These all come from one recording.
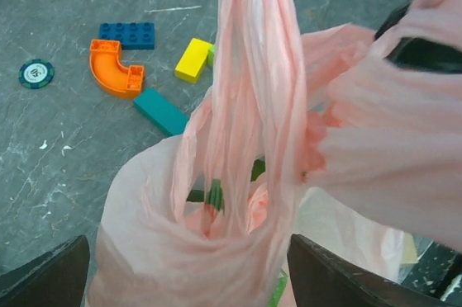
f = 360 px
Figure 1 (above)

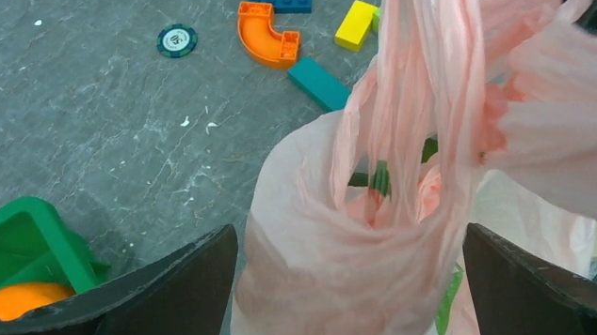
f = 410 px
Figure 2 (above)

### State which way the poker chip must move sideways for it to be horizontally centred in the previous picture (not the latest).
right

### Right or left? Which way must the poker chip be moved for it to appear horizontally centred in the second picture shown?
right

